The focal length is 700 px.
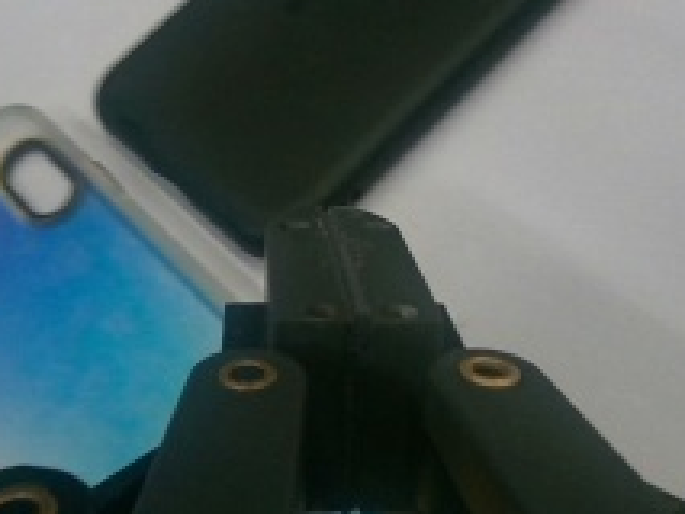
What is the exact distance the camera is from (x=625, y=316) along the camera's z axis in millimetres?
132

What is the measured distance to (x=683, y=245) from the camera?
137mm

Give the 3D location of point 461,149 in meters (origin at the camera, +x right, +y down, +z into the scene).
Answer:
(0.026, -0.023, 0.157)

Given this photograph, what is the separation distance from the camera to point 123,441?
0.14 meters

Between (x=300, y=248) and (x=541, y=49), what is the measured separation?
0.09 meters

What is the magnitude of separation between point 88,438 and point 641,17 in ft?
0.50

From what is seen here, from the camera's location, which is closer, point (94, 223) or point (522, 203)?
point (522, 203)

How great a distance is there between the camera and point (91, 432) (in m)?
0.14

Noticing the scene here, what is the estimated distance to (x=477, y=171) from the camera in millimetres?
154

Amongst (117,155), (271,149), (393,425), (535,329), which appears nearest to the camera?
(393,425)

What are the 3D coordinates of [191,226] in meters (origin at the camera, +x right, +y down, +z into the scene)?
(-0.036, -0.007, 0.162)

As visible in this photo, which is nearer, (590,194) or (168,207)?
(590,194)

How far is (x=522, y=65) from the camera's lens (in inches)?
6.47

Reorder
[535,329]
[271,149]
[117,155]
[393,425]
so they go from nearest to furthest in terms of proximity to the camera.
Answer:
[393,425]
[535,329]
[271,149]
[117,155]

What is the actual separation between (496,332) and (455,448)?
0.07 m

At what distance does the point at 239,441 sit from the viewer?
0.212 feet

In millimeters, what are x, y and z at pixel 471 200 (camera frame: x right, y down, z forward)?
(27, -12, 151)

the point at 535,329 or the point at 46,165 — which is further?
the point at 46,165

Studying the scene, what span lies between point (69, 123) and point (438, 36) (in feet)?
0.33

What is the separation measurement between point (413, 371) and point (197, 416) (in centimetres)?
2.8

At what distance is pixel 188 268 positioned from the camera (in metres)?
0.16

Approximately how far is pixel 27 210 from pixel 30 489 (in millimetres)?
131

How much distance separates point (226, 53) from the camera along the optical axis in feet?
0.56
